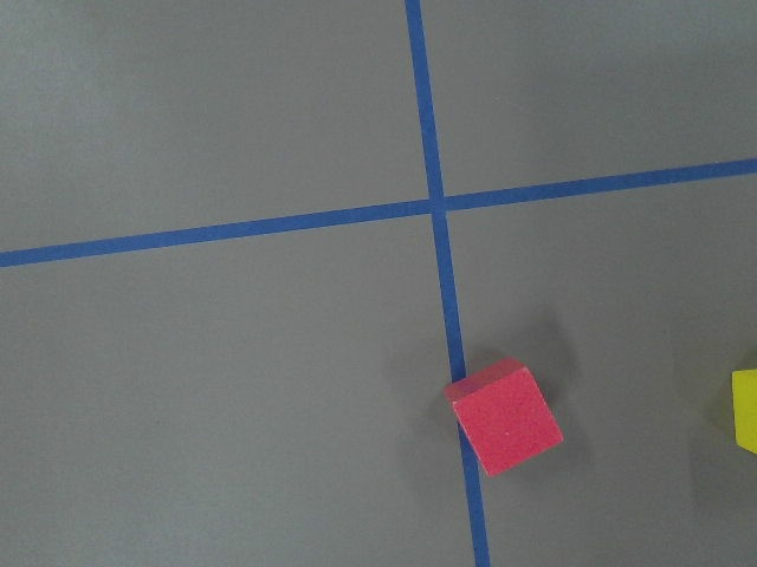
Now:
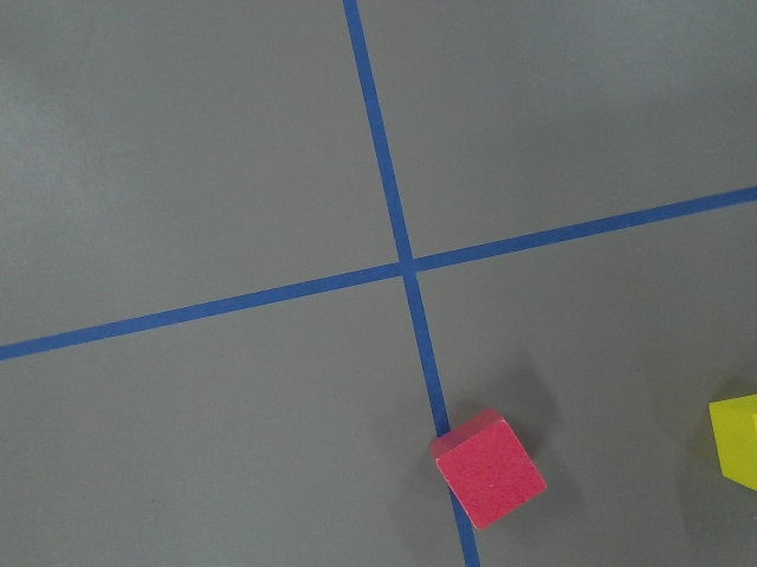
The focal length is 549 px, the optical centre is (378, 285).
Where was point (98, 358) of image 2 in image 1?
[107, 272]
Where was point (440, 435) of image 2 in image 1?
[456, 380]
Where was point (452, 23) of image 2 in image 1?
out of view
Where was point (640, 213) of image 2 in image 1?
[686, 169]
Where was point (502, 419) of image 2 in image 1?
[524, 368]
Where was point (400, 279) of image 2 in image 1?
[428, 217]
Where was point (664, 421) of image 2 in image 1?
[684, 385]
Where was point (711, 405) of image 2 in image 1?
[734, 374]
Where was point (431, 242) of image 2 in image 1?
[464, 181]
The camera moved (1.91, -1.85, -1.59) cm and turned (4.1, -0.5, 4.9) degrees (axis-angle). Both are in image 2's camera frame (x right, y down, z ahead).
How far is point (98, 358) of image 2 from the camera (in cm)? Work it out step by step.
Match in image 1: (107, 272)
Lens distortion: small
Corrected for the turn = (107, 272) rotated by (-4.1, 0.5, -4.9) degrees = (114, 334)
Parallax in y = 334 - 358 = -24 px
Pixels from centre = 334 - 285 = 49 px
Depth = (focal length · move down - pixels from centre · move ahead) / parallax = (549 · (-1.85) - 49 · (-1.59)) / (-24) = (-1015.65 - (-77.91)) / (-24) = -937.74 / (-24) = 39.1 cm
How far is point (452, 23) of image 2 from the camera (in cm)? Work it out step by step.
Match in image 1: out of view, so can't triangulate
Depth ≈ 40.3 cm
